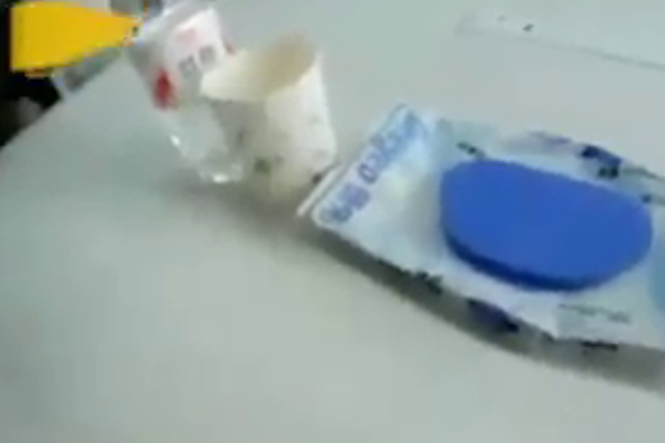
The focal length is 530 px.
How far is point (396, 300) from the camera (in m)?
0.23
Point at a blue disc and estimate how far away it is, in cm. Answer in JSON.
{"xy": [535, 228], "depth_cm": 21.3}
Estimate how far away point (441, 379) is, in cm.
19.6
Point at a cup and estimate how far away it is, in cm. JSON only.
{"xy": [288, 105], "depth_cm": 23.6}
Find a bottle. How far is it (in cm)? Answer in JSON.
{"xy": [179, 38], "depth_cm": 31.4}
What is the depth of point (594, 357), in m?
0.18
